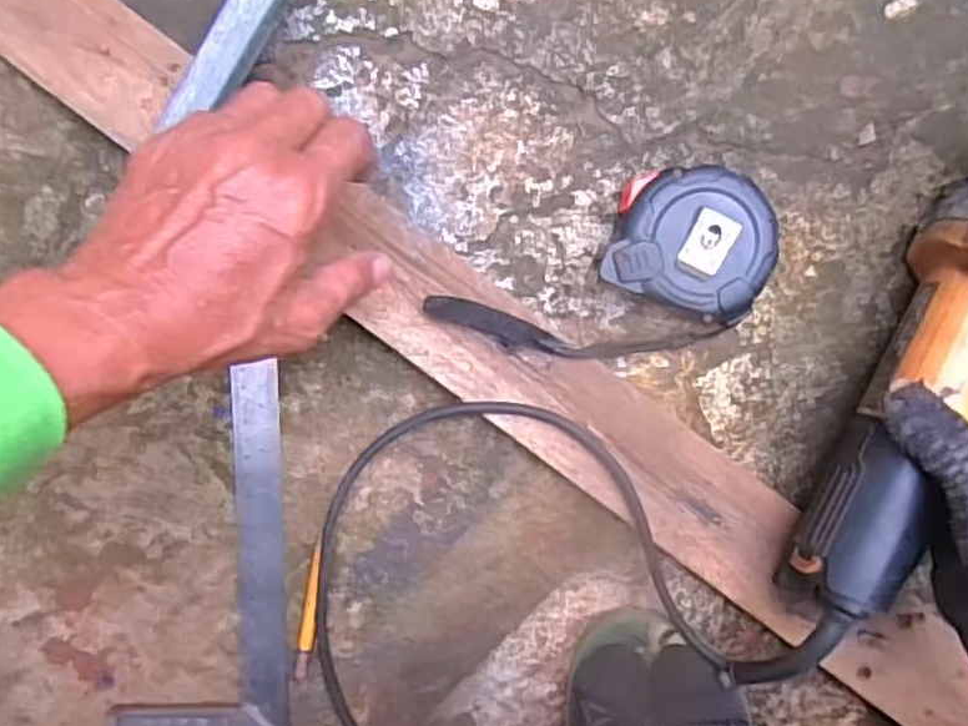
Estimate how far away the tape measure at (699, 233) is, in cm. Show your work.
Edge pixels: (619, 210), (776, 264)
Actual span across the line of sight ≈ 8.9 cm
Span in the image = √((776 − 619)² + (264 − 210)²) = 166 px
Focal length ≈ 810 px
Distance from the camera = focal length × actual span ÷ span in the image = 810 × 8.9 ÷ 166 = 43.4 cm
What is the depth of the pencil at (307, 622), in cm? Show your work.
Edge pixels: (315, 545), (302, 680)
Actual span across the line of sight ≈ 7.8 cm
Span in the image = √((315 − 302)² + (680 − 545)²) = 136 px
Distance from the camera = focal length × actual span ÷ span in the image = 810 × 7.8 ÷ 136 = 46.5 cm
